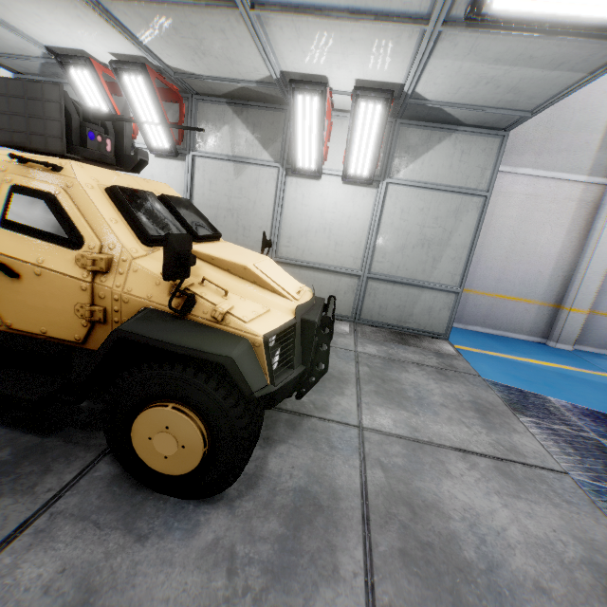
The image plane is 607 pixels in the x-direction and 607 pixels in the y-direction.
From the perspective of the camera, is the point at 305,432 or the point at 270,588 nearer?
the point at 270,588

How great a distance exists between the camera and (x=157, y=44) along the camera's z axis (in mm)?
4379

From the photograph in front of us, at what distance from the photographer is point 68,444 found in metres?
2.35

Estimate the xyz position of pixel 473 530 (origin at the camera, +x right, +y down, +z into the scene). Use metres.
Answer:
(1.21, 1.62, 2.17)

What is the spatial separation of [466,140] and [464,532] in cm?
602

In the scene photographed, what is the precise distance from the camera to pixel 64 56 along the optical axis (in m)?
5.04

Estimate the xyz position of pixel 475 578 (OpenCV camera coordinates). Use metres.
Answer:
(1.05, 1.68, 1.86)

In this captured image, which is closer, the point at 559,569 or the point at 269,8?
the point at 559,569

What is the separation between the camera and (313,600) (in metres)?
1.62

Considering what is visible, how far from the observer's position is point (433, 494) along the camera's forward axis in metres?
2.42

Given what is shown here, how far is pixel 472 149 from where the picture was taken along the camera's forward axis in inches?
220

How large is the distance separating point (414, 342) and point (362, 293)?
1.44 m

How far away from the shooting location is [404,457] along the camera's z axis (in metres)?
2.78

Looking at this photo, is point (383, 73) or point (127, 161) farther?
point (383, 73)

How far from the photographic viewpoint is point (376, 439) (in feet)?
9.71

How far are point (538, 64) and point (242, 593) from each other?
5575 millimetres

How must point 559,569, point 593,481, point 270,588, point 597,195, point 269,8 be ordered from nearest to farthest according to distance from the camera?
point 270,588 → point 559,569 → point 593,481 → point 269,8 → point 597,195

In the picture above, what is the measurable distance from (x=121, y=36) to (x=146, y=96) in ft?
3.71

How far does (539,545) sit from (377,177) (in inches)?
220

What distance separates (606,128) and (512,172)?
2.00 metres

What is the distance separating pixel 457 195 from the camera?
5793mm

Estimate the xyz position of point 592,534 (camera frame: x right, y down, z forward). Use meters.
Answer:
(2.17, 1.74, 2.29)

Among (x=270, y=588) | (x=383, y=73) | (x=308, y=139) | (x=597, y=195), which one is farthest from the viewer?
(x=597, y=195)
